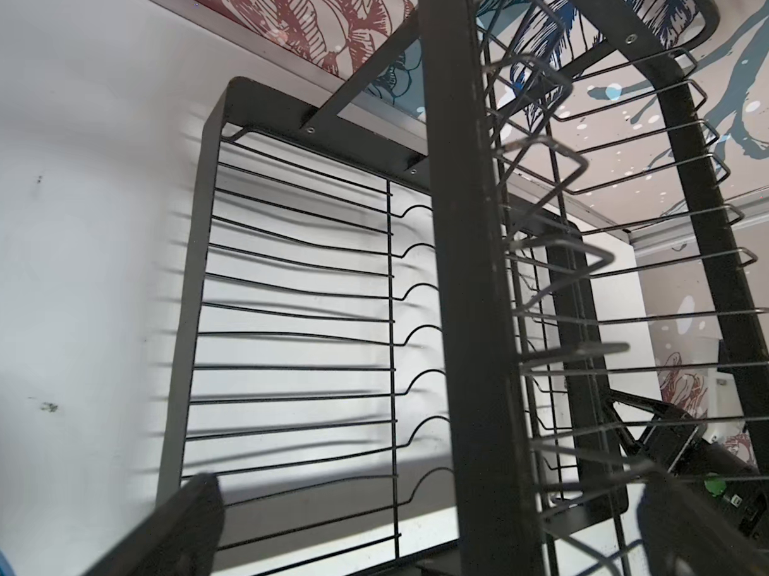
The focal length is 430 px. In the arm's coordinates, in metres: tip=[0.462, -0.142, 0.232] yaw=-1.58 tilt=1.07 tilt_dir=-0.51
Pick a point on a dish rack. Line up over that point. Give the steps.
Dish rack: at (532, 560)
Going straight down, the gripper lands at: (165, 466)
Offset right in the picture ≈ 0.021 m
Offset up in the picture ≈ -0.013 m
Picture right, in the arm's axes = (cos(yaw), sin(yaw)) = (cos(-1.58), sin(-1.58)) = (-0.009, -1.000)
Picture up, in the arm's axes = (-sin(yaw), cos(yaw)) = (1.000, -0.009)
Move = offset right · picture right + offset up · picture up = 0.021 · (-0.009, -1.000) + (-0.013) · (1.000, -0.009) = (-0.013, -0.021) m
Target = tip + move = (0.462, -0.142) + (-0.013, -0.021) = (0.449, -0.163) m
Length of the move = √((-0.013)² + (-0.021)²) = 0.025 m
Lined up before moving (within 0.02 m)? 0.025 ≥ 0.02, so no
